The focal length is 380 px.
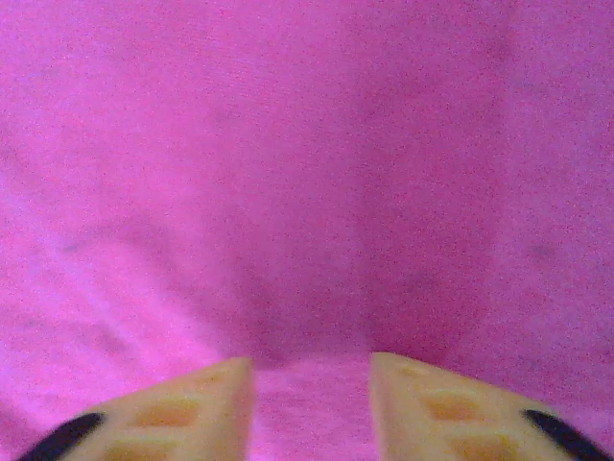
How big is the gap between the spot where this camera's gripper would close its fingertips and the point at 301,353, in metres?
0.008

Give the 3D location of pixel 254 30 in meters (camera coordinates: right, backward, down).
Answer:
(-0.012, -0.082, -0.044)

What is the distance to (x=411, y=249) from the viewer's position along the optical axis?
0.08m

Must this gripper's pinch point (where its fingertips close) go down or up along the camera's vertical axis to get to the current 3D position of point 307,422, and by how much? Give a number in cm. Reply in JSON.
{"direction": "down", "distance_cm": 1.9}

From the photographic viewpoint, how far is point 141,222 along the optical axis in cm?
10.4

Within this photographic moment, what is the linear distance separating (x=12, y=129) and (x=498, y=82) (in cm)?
12.9

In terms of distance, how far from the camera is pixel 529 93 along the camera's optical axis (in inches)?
2.76

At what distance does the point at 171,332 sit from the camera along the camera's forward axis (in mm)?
111

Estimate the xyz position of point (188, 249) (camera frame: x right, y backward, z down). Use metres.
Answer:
(-0.033, -0.102, 0.005)

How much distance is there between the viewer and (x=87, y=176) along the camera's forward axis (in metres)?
0.10

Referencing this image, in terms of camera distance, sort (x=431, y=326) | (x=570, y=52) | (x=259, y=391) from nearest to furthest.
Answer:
(x=570, y=52), (x=431, y=326), (x=259, y=391)

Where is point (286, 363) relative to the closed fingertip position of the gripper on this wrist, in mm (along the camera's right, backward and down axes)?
(-7, -9, 1)

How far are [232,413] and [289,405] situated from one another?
3.5cm

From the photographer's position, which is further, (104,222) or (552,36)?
(104,222)

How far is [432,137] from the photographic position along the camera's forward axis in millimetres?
77

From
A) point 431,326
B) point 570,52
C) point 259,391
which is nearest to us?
point 570,52

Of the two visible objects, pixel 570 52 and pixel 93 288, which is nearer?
pixel 570 52

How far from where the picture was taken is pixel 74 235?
11.3cm

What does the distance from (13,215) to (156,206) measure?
0.181 feet

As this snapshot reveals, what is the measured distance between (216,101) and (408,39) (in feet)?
0.15

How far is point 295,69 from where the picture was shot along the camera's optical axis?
3.20 inches

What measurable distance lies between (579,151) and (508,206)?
16 millimetres

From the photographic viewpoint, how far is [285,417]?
107 mm

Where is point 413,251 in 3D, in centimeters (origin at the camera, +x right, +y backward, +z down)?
(2.4, -8.4, 0.5)

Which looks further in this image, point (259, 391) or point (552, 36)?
point (259, 391)

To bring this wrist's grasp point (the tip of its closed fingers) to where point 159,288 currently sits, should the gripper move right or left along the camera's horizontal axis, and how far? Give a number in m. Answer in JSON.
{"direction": "left", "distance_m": 0.044}
